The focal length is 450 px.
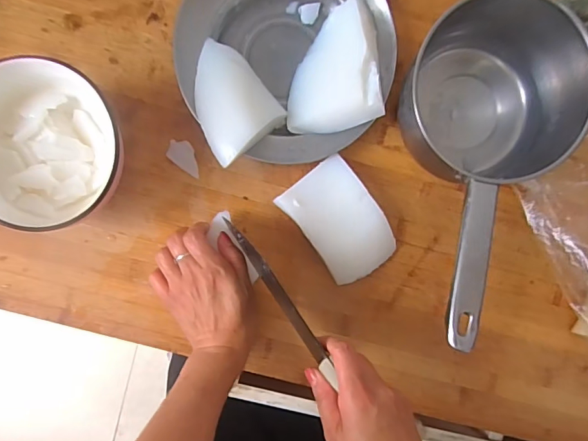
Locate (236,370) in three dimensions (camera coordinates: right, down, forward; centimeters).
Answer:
(-5.1, 13.3, 37.6)

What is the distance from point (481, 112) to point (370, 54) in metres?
0.135

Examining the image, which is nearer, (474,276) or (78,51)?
(474,276)

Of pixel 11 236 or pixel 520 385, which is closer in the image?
pixel 11 236

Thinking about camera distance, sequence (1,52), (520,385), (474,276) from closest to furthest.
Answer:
(474,276) < (1,52) < (520,385)

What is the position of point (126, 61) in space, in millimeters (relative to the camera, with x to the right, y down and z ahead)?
(-168, -154, 458)

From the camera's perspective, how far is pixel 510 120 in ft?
1.605

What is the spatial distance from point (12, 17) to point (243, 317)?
36.6cm

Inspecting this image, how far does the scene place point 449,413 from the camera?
468 millimetres

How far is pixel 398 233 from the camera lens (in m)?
0.476

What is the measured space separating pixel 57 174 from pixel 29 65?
0.298ft

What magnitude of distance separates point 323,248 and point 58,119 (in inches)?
10.92

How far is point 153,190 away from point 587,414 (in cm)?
52.0

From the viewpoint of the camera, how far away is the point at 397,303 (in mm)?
466

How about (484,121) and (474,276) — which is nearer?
(474,276)

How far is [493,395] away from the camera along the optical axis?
473 millimetres

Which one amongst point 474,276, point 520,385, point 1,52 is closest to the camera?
point 474,276

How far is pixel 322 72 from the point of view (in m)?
0.453

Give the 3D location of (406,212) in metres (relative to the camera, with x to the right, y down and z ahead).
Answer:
(0.113, -0.004, 0.477)

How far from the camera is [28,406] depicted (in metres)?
1.059

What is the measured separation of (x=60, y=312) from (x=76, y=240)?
0.077m

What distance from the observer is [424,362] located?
1.548 feet

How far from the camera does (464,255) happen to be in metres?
0.395
